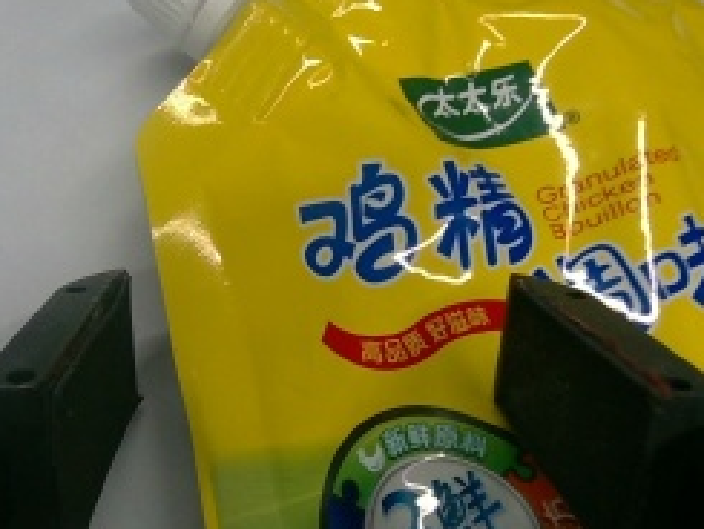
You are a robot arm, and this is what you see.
Prompt: what is distance of the pouch at (452, 208) to the camera
(Unit: mm)
Response: The camera is separated from the pouch at (452, 208) by 124 mm.

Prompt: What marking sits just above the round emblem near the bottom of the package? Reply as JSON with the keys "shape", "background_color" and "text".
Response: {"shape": "wavy ribbon", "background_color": "red", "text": "高品质 好滋味"}

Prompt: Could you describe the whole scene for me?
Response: A glossy package with colorful Chinese lettering and the English words "Granulated Chicken Bouillon" lies on a plain grey surface. Two dark gripper jaws reach in from the lower left and lower right, and the right one covers part of the package. Bright light reflects off the wrinkled surface of the package.

Prompt: How far apart are the spot at pixel (127, 222) and the pouch at (452, 208) in real space, point to point (mm)?
Response: From the spot at pixel (127, 222) to the pouch at (452, 208) it is 63 mm.

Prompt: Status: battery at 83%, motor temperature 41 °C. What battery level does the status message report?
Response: 83%

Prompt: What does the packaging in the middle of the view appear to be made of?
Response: It appears to be made of shiny, flexible plastic film.

